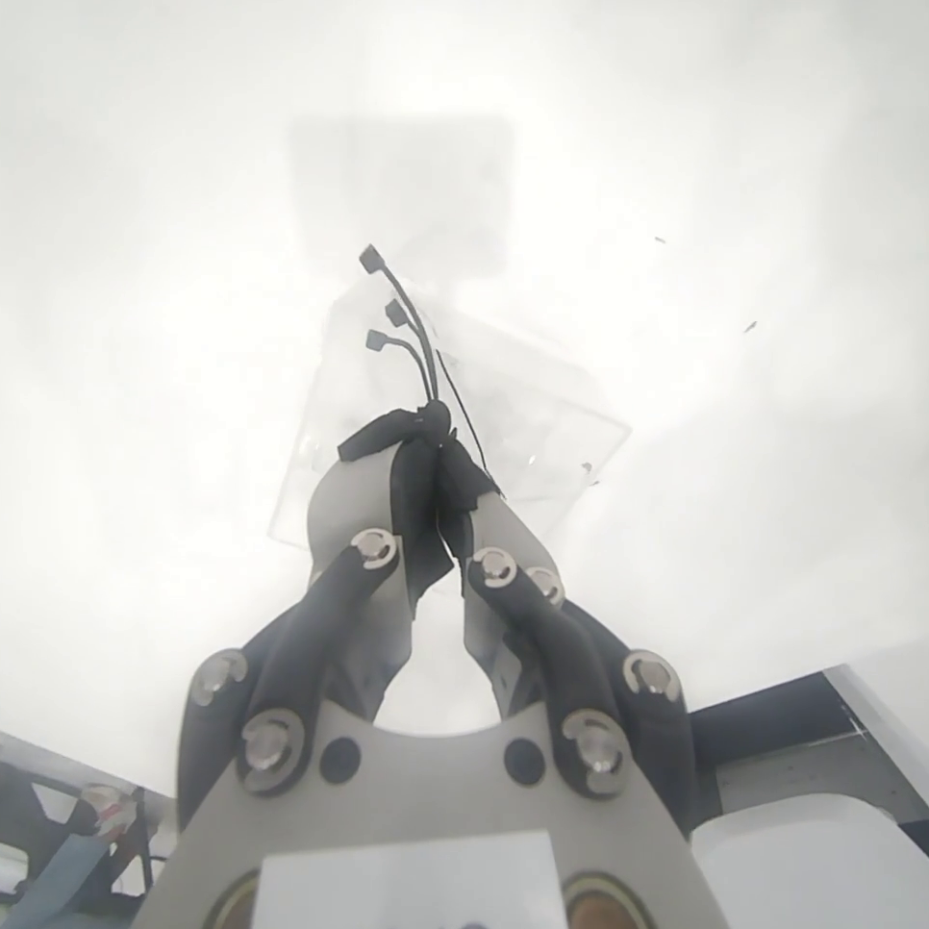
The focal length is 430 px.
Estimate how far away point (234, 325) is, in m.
0.16
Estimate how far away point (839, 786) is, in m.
0.46
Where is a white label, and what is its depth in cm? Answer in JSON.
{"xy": [411, 899], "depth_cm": 4.7}
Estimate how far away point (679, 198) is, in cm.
13.3
